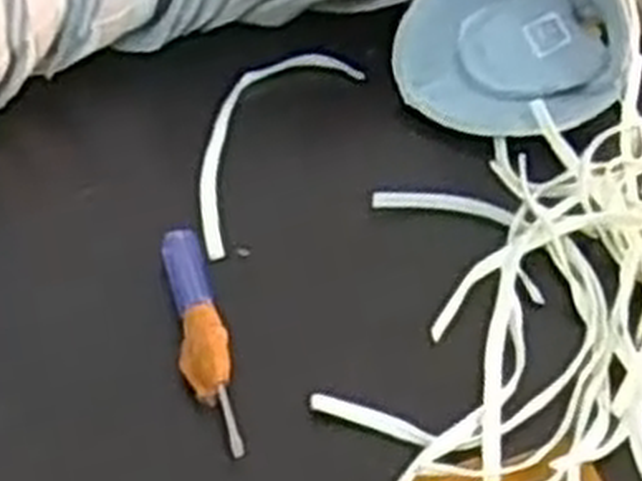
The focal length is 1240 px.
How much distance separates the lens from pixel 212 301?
52.0 cm

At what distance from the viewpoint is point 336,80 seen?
665 millimetres

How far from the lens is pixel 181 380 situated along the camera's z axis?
1.638 feet

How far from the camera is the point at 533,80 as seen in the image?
65.8 centimetres

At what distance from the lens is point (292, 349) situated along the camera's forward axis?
0.52m

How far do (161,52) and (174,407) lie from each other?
0.25 m

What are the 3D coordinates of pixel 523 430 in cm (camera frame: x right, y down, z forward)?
(8.0, 7.5, 48.3)

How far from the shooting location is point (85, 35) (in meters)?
0.63

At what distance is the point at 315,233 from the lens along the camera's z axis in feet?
1.88

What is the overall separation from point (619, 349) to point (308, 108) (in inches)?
8.45

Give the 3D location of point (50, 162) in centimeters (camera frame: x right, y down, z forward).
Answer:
(-13.0, -3.7, 60.9)

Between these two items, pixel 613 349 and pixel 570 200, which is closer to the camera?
pixel 613 349

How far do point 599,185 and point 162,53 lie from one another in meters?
0.25

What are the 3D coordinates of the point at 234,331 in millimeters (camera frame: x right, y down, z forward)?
(-36, 39, 526)

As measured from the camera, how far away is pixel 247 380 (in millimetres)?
504

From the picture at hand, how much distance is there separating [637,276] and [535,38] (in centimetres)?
17.8

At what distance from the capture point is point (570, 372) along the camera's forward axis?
50.8 centimetres

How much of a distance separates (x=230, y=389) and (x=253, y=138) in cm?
16.2

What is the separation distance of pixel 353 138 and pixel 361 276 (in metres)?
0.10
